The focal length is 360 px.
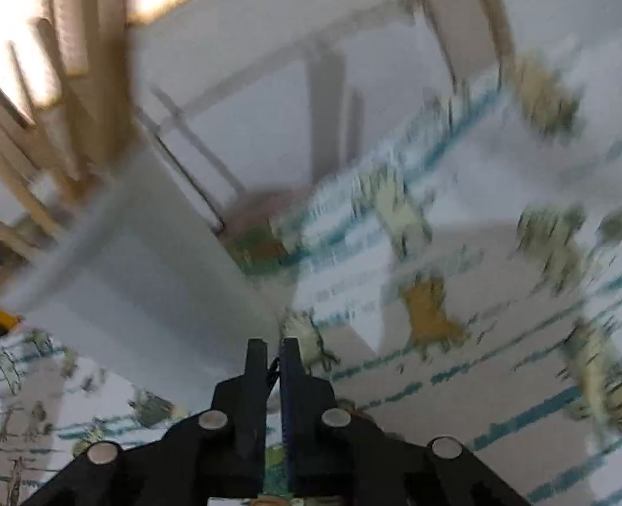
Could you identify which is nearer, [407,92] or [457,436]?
[457,436]

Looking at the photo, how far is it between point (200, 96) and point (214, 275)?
0.15 metres

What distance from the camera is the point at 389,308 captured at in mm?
169

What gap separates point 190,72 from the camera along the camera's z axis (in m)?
0.21

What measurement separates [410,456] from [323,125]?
199 mm

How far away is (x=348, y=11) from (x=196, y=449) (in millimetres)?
228

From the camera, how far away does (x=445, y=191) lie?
0.17m

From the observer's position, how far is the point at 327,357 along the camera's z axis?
0.546 ft

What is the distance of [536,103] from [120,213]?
145mm

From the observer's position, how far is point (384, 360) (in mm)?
152

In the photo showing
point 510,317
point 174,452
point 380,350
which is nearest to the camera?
point 174,452

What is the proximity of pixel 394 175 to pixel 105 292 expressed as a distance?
153mm

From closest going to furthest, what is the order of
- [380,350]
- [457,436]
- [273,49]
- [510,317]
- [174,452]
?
1. [174,452]
2. [457,436]
3. [510,317]
4. [380,350]
5. [273,49]

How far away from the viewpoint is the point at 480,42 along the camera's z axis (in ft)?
0.53

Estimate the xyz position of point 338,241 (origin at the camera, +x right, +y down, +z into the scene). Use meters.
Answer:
(0.016, -0.006, 0.202)

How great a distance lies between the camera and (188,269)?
106 mm

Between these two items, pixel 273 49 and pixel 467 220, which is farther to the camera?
pixel 273 49

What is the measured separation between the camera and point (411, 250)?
178 millimetres

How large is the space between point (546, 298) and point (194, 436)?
14.3 centimetres

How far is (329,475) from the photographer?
68mm

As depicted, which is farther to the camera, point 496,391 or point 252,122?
point 252,122

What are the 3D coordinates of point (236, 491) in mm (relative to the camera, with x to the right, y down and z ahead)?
(-15, 53, 65)

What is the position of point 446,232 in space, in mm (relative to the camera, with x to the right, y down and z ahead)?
(68, -10, 170)
